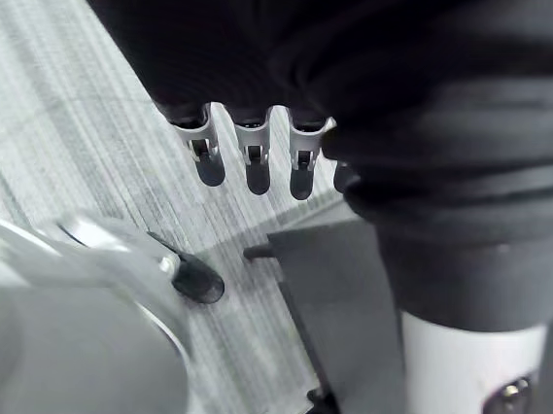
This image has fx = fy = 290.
- Estimate depth: the spot at (186,228). I need it in cm. Answer in JSON.
- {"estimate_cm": 57}
- For this image, is the camera closer to the spot at (236,315) or not, when compared with the spot at (397,124)? Answer in JSON.
- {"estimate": false}
- Could you tell me how far apart the spot at (397,124) and the spot at (236,315) really are (cm)? Answer in JSON.
- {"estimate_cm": 60}
- How far is the spot at (97,36) from where the picture was taken (cm)? Answer in JSON.
- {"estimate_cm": 53}
- Which one's nearer, the spot at (223,90) or the spot at (66,396)? Answer in JSON.
- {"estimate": "spot at (223,90)"}
